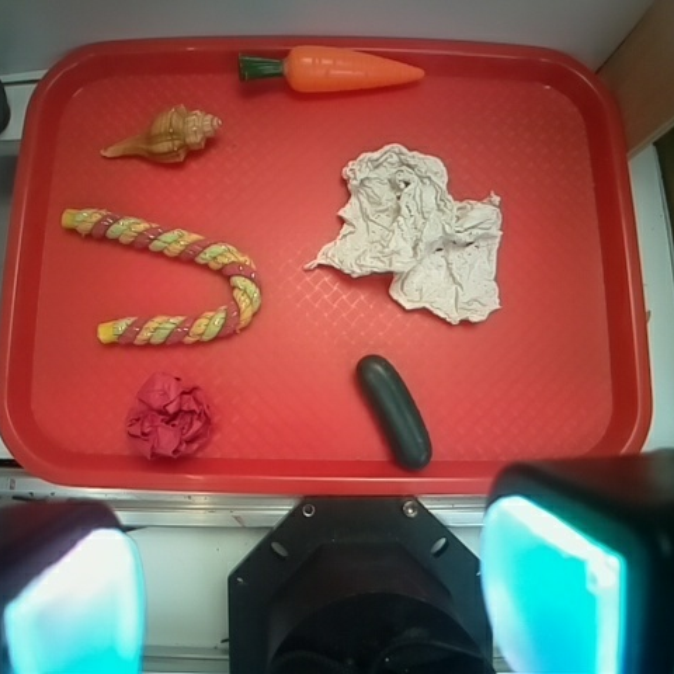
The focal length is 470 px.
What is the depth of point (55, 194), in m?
0.301
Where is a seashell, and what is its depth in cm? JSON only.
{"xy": [164, 136], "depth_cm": 28.7}
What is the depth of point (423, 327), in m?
0.294
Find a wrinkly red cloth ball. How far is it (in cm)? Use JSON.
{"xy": [170, 417], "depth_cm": 25.6}
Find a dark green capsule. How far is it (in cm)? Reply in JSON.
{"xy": [395, 409], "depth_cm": 27.2}
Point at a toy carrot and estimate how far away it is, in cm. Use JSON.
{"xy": [333, 69], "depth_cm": 29.8}
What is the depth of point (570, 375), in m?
0.292
